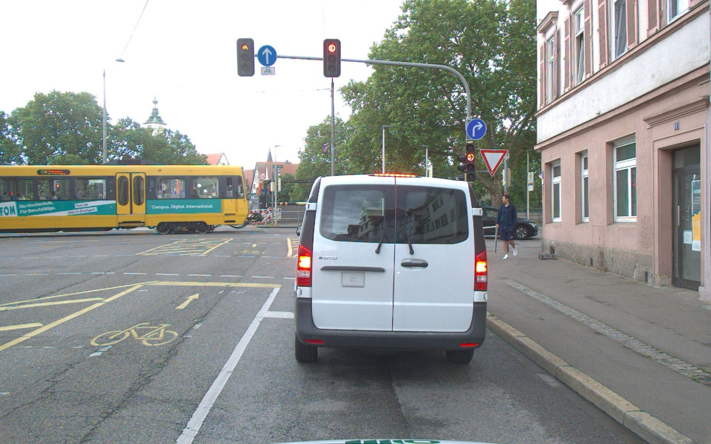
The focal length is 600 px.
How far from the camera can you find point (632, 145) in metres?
13.3

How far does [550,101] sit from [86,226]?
2319cm

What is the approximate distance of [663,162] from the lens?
37.4ft

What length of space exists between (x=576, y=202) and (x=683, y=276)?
5406mm

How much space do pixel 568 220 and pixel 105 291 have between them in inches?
482

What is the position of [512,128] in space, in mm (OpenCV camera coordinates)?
(12499, -7044, 49335)

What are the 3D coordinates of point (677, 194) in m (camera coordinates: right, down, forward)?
(6.02, -0.44, 11.39)

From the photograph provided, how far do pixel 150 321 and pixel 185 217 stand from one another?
933 inches

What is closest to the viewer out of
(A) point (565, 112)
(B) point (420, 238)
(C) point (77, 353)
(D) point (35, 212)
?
(B) point (420, 238)

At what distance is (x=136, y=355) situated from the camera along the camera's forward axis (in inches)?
252

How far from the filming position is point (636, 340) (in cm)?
734

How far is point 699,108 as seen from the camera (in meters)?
10.1

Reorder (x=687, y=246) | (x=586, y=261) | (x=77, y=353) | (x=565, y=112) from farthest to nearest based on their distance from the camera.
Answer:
(x=565, y=112), (x=586, y=261), (x=687, y=246), (x=77, y=353)

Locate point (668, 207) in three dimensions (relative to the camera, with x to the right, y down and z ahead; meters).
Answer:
(5.84, -0.19, 11.38)

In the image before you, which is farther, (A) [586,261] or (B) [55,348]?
(A) [586,261]

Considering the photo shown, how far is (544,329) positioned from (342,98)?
39.1 metres

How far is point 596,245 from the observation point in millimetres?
14917

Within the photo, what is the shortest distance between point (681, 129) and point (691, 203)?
1.57 m

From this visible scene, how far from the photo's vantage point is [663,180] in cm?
1143

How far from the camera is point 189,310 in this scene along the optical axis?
357 inches

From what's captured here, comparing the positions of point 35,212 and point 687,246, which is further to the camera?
point 35,212

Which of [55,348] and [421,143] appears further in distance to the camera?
[421,143]

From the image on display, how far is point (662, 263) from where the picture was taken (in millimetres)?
11419
